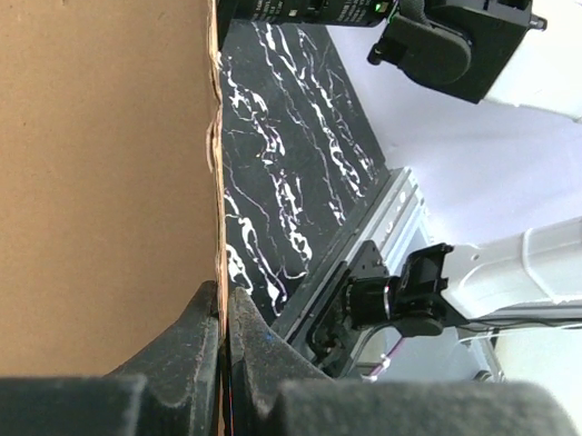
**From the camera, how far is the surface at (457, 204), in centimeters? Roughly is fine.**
82 centimeters

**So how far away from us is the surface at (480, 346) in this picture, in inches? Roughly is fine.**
38 inches

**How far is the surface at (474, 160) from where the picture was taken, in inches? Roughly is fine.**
30 inches

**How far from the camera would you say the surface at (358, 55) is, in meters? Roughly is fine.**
0.73 meters

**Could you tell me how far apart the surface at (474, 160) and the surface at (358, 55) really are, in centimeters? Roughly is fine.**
24 centimeters

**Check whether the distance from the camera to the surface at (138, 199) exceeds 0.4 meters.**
No

